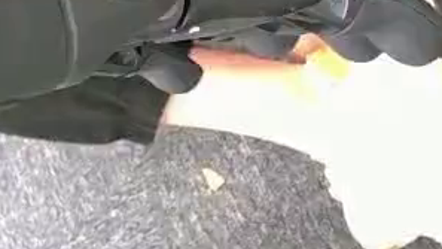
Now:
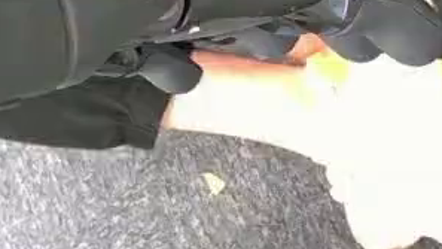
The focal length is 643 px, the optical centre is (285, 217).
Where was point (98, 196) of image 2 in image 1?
[97, 189]
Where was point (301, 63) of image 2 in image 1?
[301, 61]
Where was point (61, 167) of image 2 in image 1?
[60, 161]
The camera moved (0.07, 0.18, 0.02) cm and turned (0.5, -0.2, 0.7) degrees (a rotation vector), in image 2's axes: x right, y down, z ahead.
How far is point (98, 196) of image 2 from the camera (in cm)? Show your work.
Match in image 1: (97, 189)
Lens distortion: small
Without the rotation = (97, 189) rotated by (-0.5, 0.2, -0.7) degrees = (99, 197)
Parallax in x = 99 − 98 = 1 px, too small to triangulate
Depth ≈ 94.5 cm
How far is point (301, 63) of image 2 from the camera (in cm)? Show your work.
Match in image 1: (301, 61)
Lens distortion: small
Without the rotation = (301, 61) rotated by (-0.5, 0.2, -0.7) degrees = (301, 67)
Parallax in y = 67 − 63 = 4 px, too small to triangulate
Depth ≈ 52.8 cm
